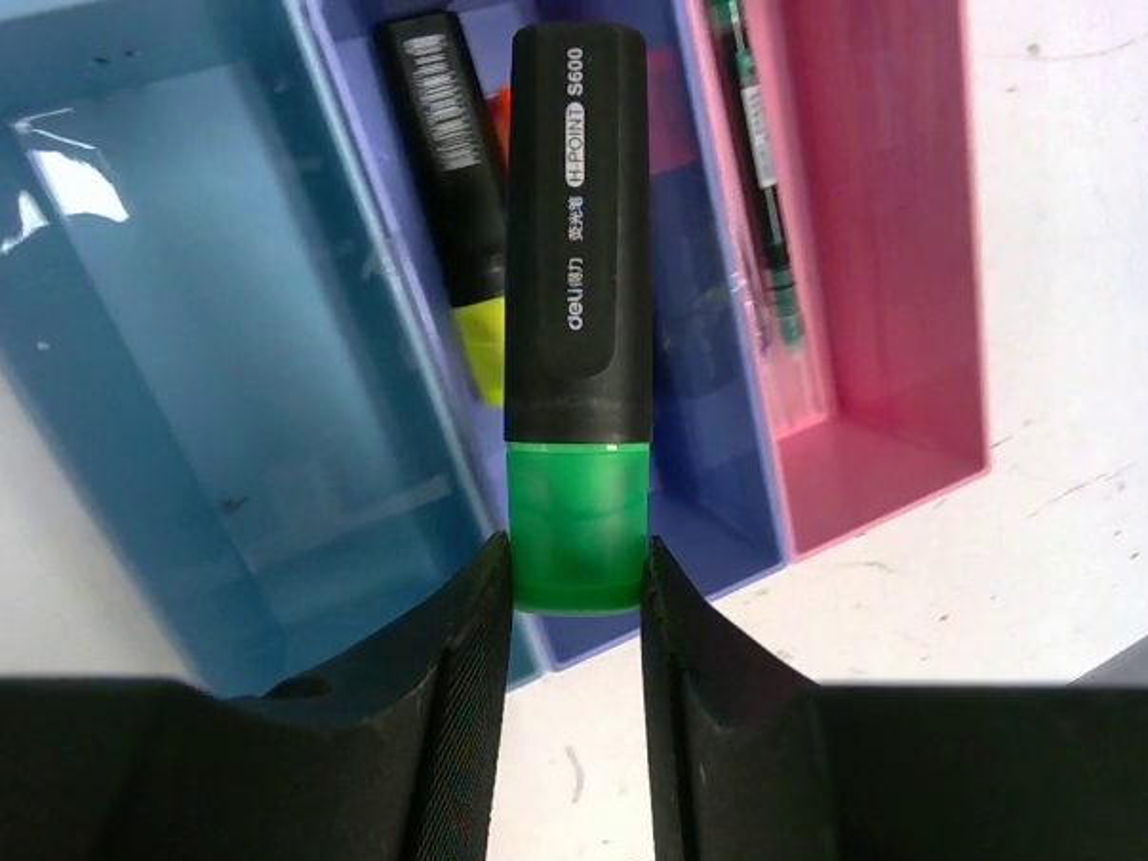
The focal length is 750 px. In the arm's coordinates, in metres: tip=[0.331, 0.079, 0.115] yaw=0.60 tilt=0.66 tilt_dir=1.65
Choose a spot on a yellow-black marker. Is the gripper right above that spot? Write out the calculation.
Yellow-black marker: at (457, 210)
Going straight down, the gripper lands at: (578, 551)
Offset right in the picture ~ -0.005 m
Offset up in the picture ~ 0.065 m
Picture right, in the arm's axes = (cos(yaw), sin(yaw)) = (cos(0.60), sin(0.60)) = (0.825, 0.565)
Picture up, in the arm's axes = (-sin(yaw), cos(yaw)) = (-0.565, 0.825)
Move = offset right * picture right + offset up * picture up = -0.005 * (0.825, 0.565) + 0.065 * (-0.565, 0.825) = (-0.041, 0.051) m
Target = tip + move = (0.331, 0.079) + (-0.041, 0.051) = (0.290, 0.130) m
Length of the move = sqrt((-0.041)**2 + 0.051**2) = 0.065 m
Lined up (within 0.02 m)? 0.065 >= 0.02, so no
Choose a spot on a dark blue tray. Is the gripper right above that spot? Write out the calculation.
Dark blue tray: at (709, 500)
Going straight down, the gripper lands at: (578, 551)
Offset right in the picture ~ 0.068 m
Offset up in the picture ~ -0.022 m (measured parallel to the ground, though from here the point appears above the landing spot)
Picture right, in the arm's axes = (cos(yaw), sin(yaw)) = (cos(0.60), sin(0.60)) = (0.825, 0.565)
Picture up, in the arm's axes = (-sin(yaw), cos(yaw)) = (-0.565, 0.825)
Move = offset right * picture right + offset up * picture up = 0.068 * (0.825, 0.565) + (-0.022) * (-0.565, 0.825) = (0.069, 0.020) m
Target = tip + move = (0.331, 0.079) + (0.069, 0.020) = (0.400, 0.099) m
Length of the move = sqrt(0.069**2 + 0.020**2) = 0.072 m
Lined up (within 0.02 m)? 0.072 >= 0.02, so no
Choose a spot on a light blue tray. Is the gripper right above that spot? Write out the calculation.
Light blue tray: at (172, 343)
Going straight down, the gripper lands at: (578, 551)
Offset right in the picture ~ -0.082 m
Offset up in the picture ~ 0.031 m
Picture right, in the arm's axes = (cos(yaw), sin(yaw)) = (cos(0.60), sin(0.60)) = (0.825, 0.565)
Picture up, in the arm's axes = (-sin(yaw), cos(yaw)) = (-0.565, 0.825)
Move = offset right * picture right + offset up * picture up = -0.082 * (0.825, 0.565) + 0.031 * (-0.565, 0.825) = (-0.085, -0.021) m
Target = tip + move = (0.331, 0.079) + (-0.085, -0.021) = (0.246, 0.058) m
Length of the move = sqrt((-0.085)**2 + (-0.021)**2) = 0.088 m
Lined up (within 0.02 m)? 0.088 >= 0.02, so no
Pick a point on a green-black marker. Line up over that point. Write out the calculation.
Green-black marker: at (577, 362)
Going straight down, the gripper lands at: (578, 551)
Offset right in the picture ~ -0.005 m
Offset up in the picture ~ 0.041 m
Picture right, in the arm's axes = (cos(yaw), sin(yaw)) = (cos(0.60), sin(0.60)) = (0.825, 0.565)
Picture up, in the arm's axes = (-sin(yaw), cos(yaw)) = (-0.565, 0.825)
Move = offset right * picture right + offset up * picture up = -0.005 * (0.825, 0.565) + 0.041 * (-0.565, 0.825) = (-0.027, 0.031) m
Target = tip + move = (0.331, 0.079) + (-0.027, 0.031) = (0.304, 0.110) m
Length of the move = sqrt((-0.027)**2 + 0.031**2) = 0.041 m
Lined up before the move (within 0.02 m)? 0.041 >= 0.02, so no
